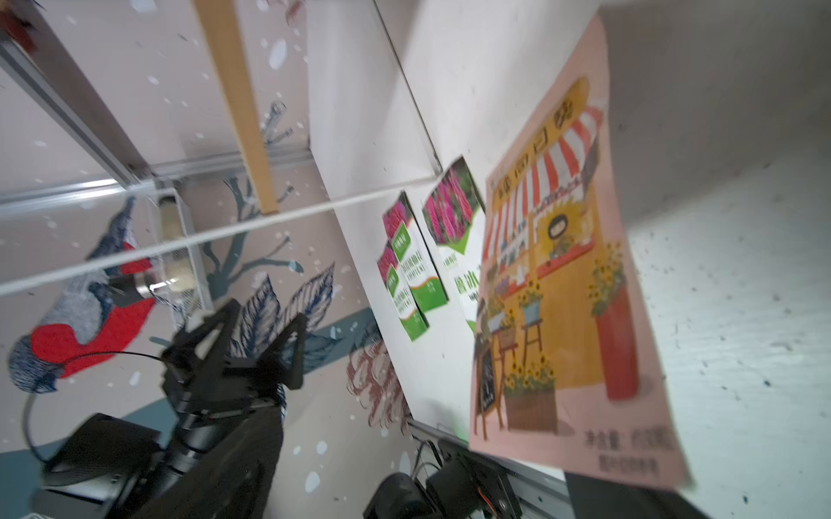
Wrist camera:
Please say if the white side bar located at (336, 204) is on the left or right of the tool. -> Left.
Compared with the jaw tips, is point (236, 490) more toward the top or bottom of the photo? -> Bottom.
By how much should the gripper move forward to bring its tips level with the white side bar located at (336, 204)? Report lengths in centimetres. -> 17.0 centimetres.
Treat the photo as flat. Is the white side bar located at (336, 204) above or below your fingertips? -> Above.
